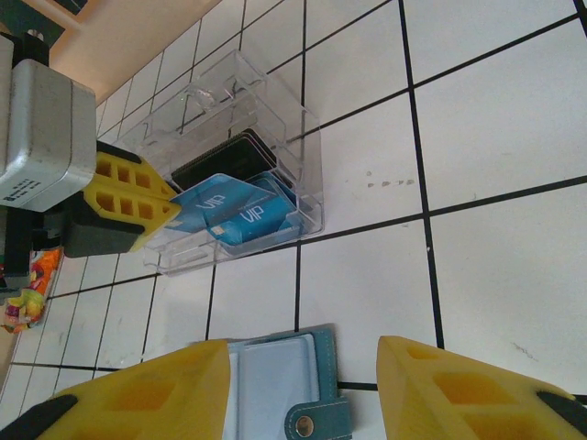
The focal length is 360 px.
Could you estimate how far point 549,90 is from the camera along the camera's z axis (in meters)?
0.20

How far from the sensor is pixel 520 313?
0.18m

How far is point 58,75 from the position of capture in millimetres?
127

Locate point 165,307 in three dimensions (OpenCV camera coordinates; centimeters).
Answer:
(-13.0, 8.5, 36.8)

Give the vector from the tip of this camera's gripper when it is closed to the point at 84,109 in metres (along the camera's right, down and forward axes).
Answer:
(-0.079, -0.077, 0.039)

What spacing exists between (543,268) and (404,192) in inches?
3.56

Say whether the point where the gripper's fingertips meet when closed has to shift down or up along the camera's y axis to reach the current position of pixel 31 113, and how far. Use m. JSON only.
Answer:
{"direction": "up", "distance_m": 0.070}

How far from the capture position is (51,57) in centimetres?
67.4

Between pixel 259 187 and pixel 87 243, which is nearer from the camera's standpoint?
pixel 87 243

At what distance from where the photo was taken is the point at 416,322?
207 millimetres

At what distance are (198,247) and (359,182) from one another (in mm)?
182

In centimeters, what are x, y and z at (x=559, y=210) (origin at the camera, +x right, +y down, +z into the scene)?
(13.4, -0.7, 18.0)

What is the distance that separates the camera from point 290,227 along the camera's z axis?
274 mm

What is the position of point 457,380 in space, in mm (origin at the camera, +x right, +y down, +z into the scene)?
(32, 31, 70)

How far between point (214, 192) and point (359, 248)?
103mm

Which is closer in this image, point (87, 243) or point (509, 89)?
point (87, 243)

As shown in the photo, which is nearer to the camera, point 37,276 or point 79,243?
point 79,243

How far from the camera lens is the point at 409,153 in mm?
244

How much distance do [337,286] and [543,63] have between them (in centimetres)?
18.2

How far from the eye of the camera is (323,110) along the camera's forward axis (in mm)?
312

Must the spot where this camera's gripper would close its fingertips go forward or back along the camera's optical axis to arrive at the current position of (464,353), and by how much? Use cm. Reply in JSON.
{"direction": "forward", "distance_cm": 9.3}

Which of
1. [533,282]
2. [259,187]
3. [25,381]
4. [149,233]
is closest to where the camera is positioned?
[533,282]

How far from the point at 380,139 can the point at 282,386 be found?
0.18 metres

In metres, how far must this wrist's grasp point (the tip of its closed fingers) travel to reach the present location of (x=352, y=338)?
0.14

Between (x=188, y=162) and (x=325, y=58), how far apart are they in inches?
6.34

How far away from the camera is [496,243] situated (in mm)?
193

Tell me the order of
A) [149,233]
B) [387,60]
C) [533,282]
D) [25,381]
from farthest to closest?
[25,381], [387,60], [149,233], [533,282]
